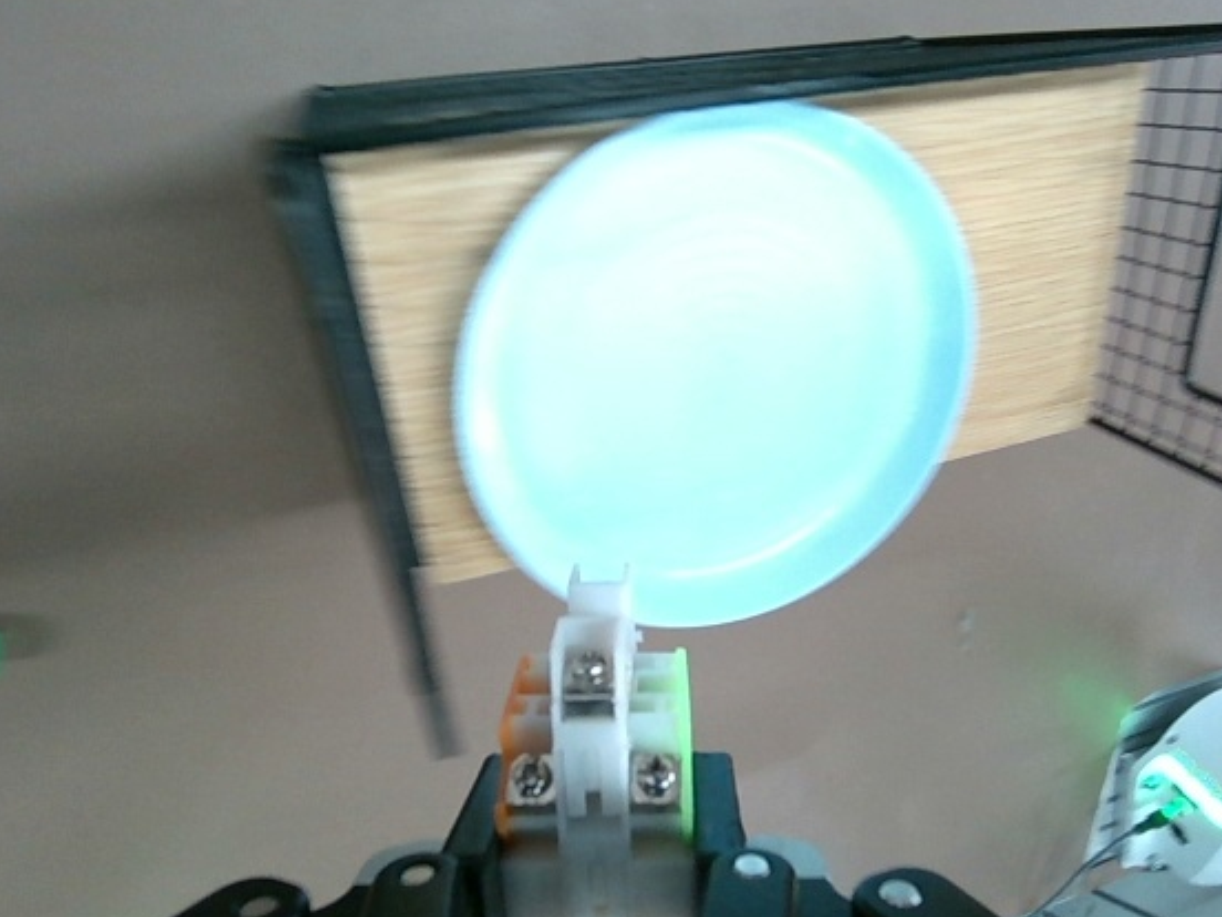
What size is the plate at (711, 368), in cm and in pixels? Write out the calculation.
Real span ≈ 18.4 cm
Opposite edges: (713, 109), (713, 623)
Apparent span = 623 − 109 = 514 px
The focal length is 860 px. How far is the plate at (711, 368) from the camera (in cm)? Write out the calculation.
Distance = focal length × real span ÷ apparent span = 860 × 18.4 ÷ 514 = 30.8 cm
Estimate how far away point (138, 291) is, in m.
0.375
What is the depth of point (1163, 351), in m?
0.604
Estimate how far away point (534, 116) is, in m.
0.241
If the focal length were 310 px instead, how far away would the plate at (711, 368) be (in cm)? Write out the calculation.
Distance = focal length × real span ÷ apparent span = 310 × 18.4 ÷ 514 = 11.1 cm
